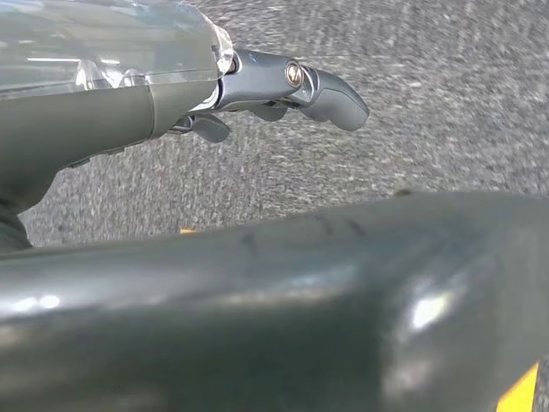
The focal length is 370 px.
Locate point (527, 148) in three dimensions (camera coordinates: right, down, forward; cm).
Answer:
(31.9, -7.2, 46.2)

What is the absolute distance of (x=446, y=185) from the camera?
0.495m

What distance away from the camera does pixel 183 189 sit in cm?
64.9

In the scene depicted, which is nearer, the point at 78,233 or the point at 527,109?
the point at 527,109

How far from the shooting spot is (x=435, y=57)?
0.507 meters

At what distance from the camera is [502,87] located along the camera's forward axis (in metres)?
0.476

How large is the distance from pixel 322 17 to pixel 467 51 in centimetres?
21.7

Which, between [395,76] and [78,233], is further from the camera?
[78,233]

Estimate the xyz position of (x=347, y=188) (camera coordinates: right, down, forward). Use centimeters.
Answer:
(10.8, -2.6, 54.4)

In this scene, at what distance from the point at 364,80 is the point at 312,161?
14.0 cm

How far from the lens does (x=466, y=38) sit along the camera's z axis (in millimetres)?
494

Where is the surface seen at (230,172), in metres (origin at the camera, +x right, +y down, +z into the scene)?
(-0.073, -0.056, 0.616)

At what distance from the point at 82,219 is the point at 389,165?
1.927 feet

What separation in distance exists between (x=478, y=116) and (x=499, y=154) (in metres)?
0.057

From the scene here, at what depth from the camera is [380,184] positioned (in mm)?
527

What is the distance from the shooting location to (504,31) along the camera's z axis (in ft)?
1.569

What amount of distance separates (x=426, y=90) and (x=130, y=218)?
0.543 m

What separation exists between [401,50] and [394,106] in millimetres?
80

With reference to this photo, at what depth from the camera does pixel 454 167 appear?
1.613 feet

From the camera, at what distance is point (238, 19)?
2.037 ft
